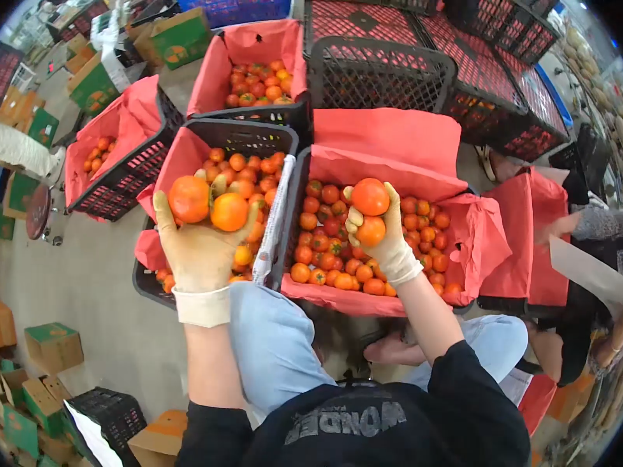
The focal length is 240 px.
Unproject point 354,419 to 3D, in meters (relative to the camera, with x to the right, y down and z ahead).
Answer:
(0.064, 0.259, 0.259)

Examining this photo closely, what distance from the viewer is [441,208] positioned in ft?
2.247

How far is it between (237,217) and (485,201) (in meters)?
0.602

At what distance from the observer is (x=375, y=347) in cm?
64.9

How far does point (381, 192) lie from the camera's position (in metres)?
0.351

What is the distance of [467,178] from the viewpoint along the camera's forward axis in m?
0.806

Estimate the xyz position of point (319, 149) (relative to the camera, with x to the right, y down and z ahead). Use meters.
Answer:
(0.020, -0.195, 0.537)

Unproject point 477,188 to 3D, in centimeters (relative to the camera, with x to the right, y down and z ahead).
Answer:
(65.2, -18.1, 76.8)

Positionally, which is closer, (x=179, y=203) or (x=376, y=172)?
(x=179, y=203)

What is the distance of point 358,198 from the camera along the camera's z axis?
36.0cm

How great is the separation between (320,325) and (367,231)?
17.40 inches

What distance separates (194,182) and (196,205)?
0.095 feet

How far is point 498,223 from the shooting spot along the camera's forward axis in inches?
20.63

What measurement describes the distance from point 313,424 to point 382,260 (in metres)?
0.281

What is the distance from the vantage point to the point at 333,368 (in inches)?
27.72

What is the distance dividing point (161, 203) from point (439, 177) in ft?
1.980

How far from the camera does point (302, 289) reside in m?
0.485

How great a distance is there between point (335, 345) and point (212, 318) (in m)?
0.570

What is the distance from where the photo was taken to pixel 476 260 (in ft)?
1.636
